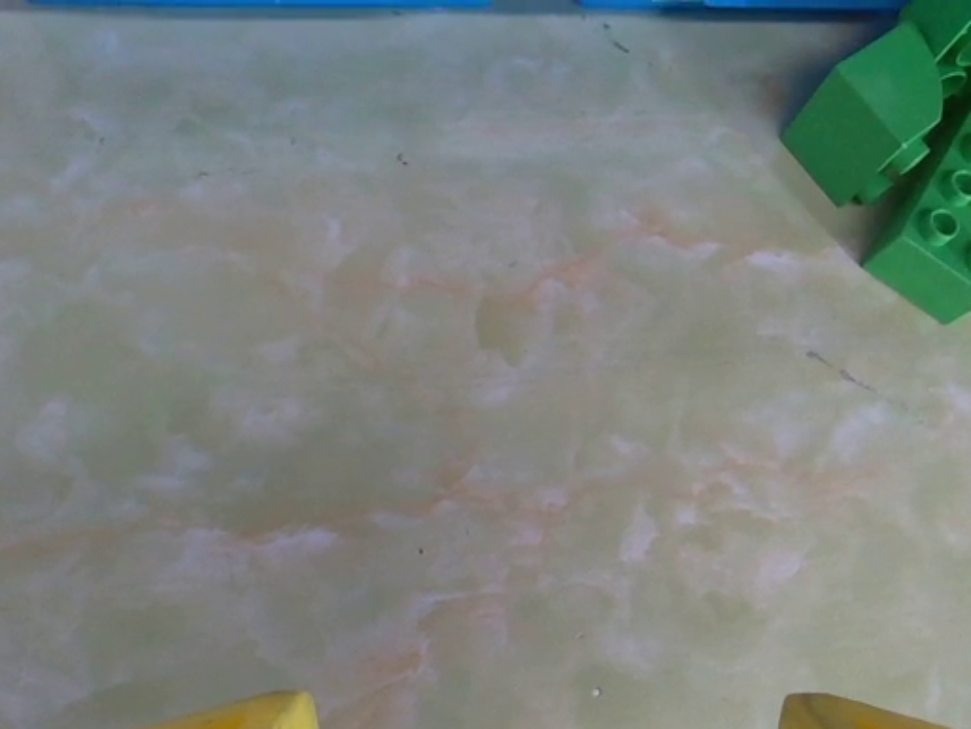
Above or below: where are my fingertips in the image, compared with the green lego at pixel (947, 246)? The fingertips appear below the green lego at pixel (947, 246) in the image.
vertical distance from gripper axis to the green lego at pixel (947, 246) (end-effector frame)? You need 22 mm up.
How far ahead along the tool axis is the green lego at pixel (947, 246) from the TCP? Approximately 141 mm.
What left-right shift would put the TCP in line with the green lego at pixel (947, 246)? From here, 110 mm to the right.
